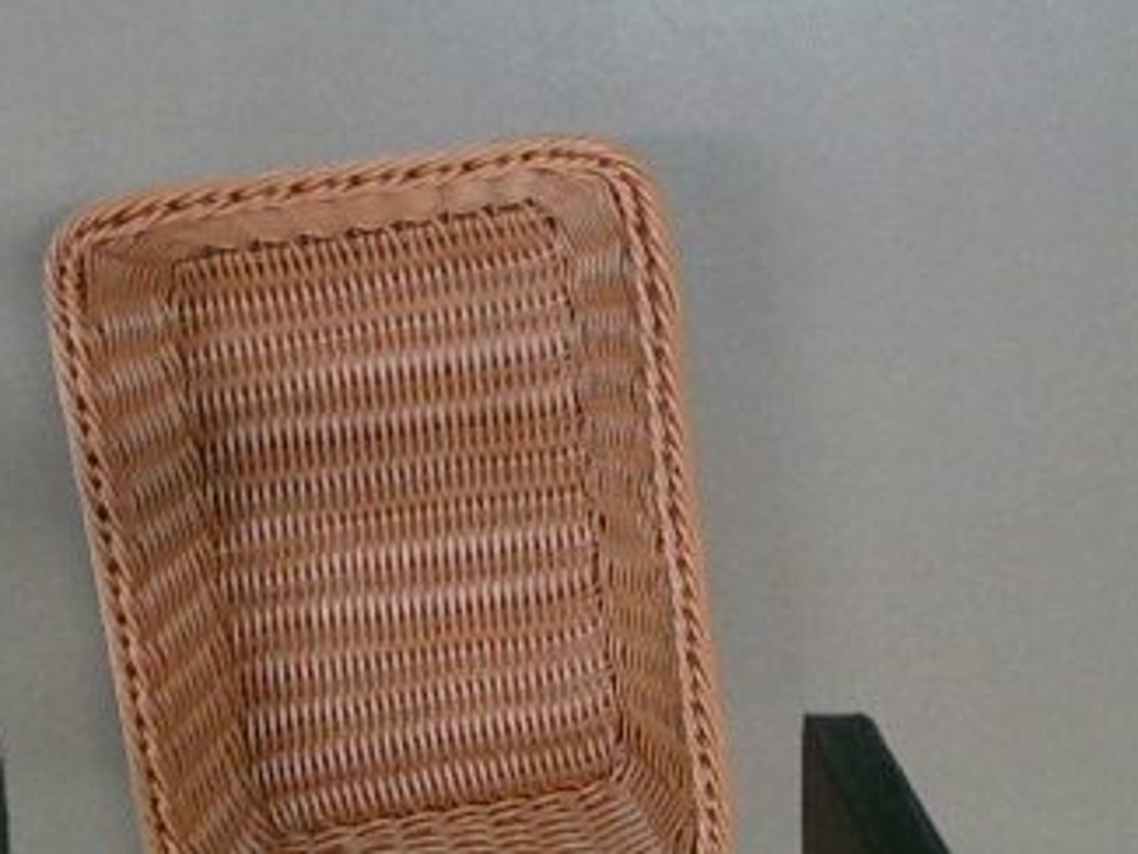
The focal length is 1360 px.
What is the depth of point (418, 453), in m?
0.592
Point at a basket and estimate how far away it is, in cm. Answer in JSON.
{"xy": [372, 393], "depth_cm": 58.9}
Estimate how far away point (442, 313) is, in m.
0.587
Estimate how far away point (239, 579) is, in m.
0.595
